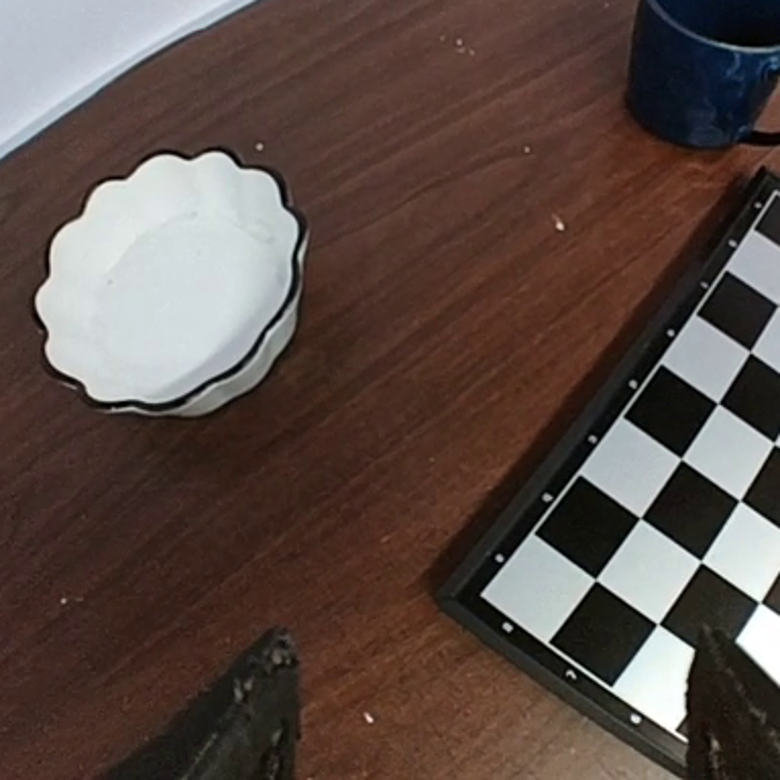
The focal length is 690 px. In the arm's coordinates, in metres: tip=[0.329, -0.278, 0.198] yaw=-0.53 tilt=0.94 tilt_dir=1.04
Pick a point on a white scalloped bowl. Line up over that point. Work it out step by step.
White scalloped bowl: at (170, 282)
Spot straight below the gripper: (494, 667)
Error right in the image ~ -0.166 m
Error up in the image ~ 0.172 m
Image right, in the arm's axes = (cos(yaw), sin(yaw)) = (cos(-0.53), sin(-0.53)) = (0.863, -0.506)
Image up, in the arm's axes = (-sin(yaw), cos(yaw)) = (0.506, 0.863)
Move = error right * image right + error up * image up = -0.166 * (0.863, -0.506) + 0.172 * (0.506, 0.863) = (-0.056, 0.232) m
New position = tip + move = (0.329, -0.278) + (-0.056, 0.232) = (0.273, -0.046) m
Length of the move = sqrt((-0.056)**2 + 0.232**2) = 0.239 m
Lined up to begin with (within 0.02 m)? 0.239 >= 0.02, so no
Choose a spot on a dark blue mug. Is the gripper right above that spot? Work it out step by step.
Dark blue mug: at (709, 47)
Spot straight below the gripper: (494, 667)
Error right in the image ~ 0.104 m
Error up in the image ~ 0.263 m
Image right, in the arm's axes = (cos(yaw), sin(yaw)) = (cos(-0.53), sin(-0.53)) = (0.863, -0.506)
Image up, in the arm's axes = (-sin(yaw), cos(yaw)) = (0.506, 0.863)
Move = error right * image right + error up * image up = 0.104 * (0.863, -0.506) + 0.263 * (0.506, 0.863) = (0.223, 0.174) m
New position = tip + move = (0.329, -0.278) + (0.223, 0.174) = (0.552, -0.104) m
Length of the move = sqrt(0.223**2 + 0.174**2) = 0.283 m
Lined up (within 0.02 m)? 0.283 >= 0.02, so no
